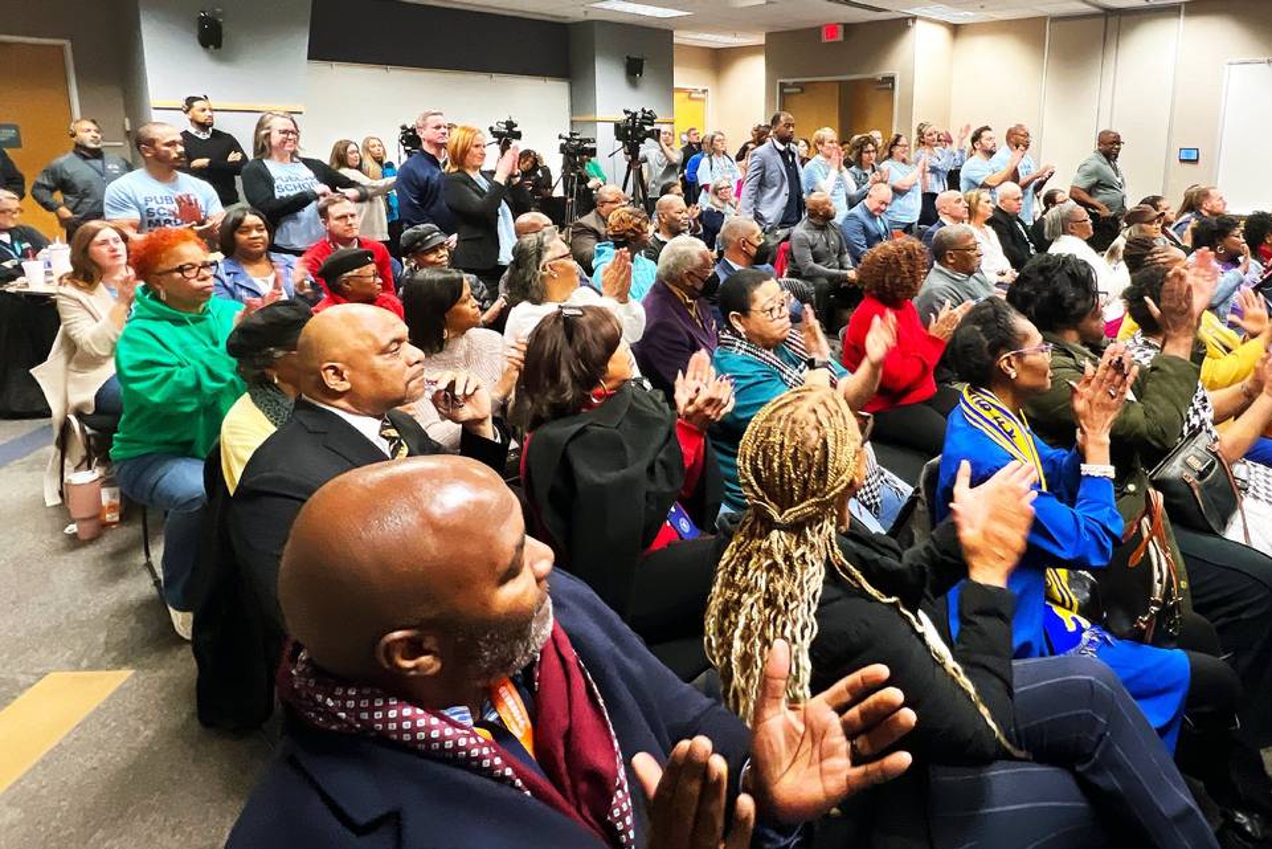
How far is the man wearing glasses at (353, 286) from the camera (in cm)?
310.7
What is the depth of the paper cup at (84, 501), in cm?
356.2
